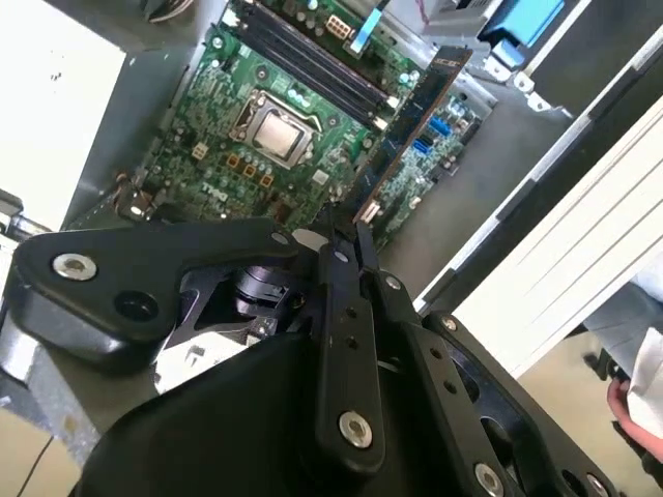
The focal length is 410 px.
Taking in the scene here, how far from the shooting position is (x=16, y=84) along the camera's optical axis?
0.742ft

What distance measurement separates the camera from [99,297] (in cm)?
6.6

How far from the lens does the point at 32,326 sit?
2.52 inches

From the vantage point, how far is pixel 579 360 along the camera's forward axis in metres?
1.718

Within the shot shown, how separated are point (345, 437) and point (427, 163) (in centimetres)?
37.2

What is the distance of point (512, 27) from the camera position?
0.731 feet

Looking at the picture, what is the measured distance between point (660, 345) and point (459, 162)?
2.074 feet

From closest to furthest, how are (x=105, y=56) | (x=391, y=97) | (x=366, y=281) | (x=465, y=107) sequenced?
1. (x=366, y=281)
2. (x=105, y=56)
3. (x=391, y=97)
4. (x=465, y=107)

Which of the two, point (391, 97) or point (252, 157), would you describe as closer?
point (391, 97)

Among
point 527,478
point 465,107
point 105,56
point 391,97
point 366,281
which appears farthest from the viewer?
point 465,107

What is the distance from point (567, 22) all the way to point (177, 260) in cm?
25.0

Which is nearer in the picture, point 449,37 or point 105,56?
point 105,56

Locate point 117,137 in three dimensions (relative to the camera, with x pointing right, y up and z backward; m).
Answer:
(-0.149, 0.077, -0.284)

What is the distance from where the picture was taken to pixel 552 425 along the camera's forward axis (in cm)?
9.1

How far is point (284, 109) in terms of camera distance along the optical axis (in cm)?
37.1

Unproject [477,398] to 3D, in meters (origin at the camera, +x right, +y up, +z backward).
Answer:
(0.036, -0.037, -0.100)

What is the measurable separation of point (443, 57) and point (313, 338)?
12.4 cm

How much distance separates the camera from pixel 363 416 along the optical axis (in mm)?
66

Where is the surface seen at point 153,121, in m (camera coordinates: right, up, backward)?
(-0.157, 0.112, -0.362)

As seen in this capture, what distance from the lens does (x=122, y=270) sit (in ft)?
0.239

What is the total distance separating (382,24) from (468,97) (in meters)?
0.104

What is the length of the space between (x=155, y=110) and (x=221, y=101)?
0.057 m

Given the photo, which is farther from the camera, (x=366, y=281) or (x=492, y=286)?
(x=492, y=286)
